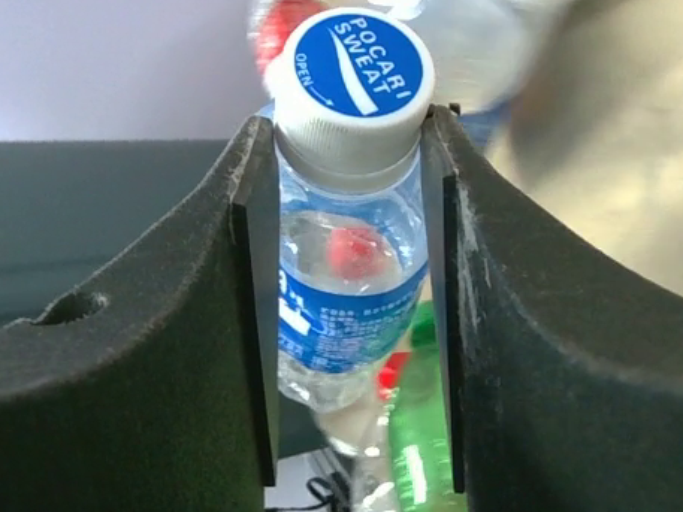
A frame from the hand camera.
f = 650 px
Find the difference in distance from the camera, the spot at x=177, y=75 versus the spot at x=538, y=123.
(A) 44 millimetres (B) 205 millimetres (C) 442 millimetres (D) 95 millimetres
C
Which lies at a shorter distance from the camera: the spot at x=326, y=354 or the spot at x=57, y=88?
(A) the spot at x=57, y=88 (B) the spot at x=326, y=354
B
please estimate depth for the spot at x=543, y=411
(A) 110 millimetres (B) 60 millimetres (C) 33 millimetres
B
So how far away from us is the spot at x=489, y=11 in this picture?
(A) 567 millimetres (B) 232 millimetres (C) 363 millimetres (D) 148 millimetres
B
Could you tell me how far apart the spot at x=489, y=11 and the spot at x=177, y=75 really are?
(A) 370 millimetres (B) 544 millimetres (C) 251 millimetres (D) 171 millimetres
B
